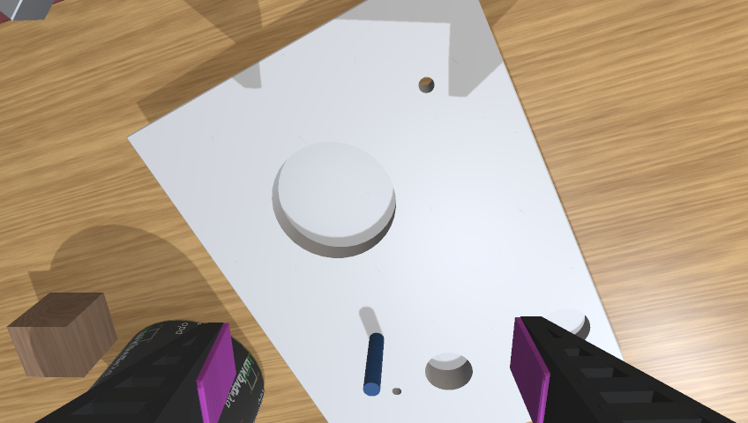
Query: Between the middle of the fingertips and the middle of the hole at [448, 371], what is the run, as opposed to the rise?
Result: approximately 8.7 centimeters
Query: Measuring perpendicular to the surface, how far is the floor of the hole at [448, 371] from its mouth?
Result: approximately 1.3 centimeters
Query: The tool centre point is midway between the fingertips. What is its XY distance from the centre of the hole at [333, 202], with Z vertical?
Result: approximately 2.2 centimeters
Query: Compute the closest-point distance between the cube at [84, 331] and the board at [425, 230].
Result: approximately 7.3 centimeters
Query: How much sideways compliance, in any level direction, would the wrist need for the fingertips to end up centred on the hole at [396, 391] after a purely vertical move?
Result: approximately 9.6 centimeters
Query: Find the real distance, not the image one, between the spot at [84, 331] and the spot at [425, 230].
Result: approximately 16.4 centimeters
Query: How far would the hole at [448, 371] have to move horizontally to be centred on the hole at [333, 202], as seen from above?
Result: approximately 9.4 centimeters
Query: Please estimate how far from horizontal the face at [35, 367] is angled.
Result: approximately 0 degrees
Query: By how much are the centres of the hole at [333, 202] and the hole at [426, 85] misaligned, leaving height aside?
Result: approximately 5.7 centimeters
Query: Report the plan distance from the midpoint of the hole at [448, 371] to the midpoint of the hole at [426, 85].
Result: approximately 12.6 centimeters
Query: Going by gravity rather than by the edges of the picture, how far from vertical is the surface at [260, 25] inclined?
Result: approximately 90 degrees
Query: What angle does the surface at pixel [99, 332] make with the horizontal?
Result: approximately 90 degrees
